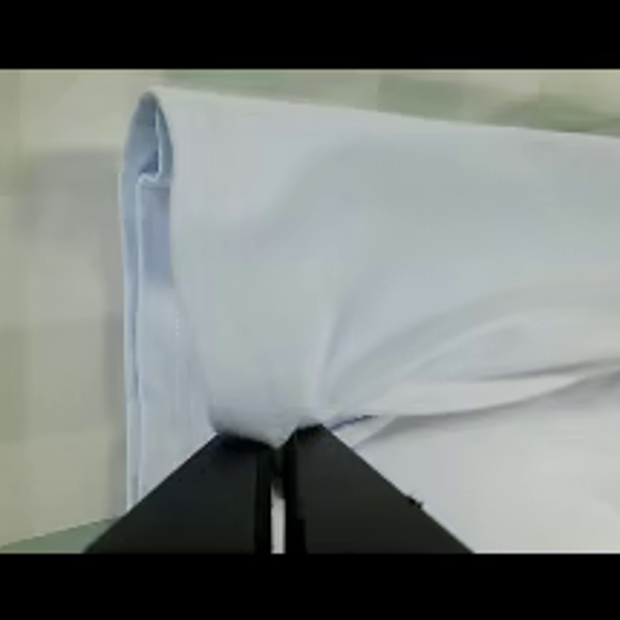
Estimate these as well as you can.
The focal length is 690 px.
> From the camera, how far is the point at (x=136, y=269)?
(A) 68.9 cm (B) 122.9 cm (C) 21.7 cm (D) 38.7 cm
C
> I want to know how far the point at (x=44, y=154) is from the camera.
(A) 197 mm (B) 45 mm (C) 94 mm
A
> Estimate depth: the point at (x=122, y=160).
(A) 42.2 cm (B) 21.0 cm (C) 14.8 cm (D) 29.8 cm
B
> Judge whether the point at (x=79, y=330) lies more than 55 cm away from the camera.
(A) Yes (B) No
B
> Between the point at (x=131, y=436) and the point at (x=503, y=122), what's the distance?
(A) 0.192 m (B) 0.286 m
A
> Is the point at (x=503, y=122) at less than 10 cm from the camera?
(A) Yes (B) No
B
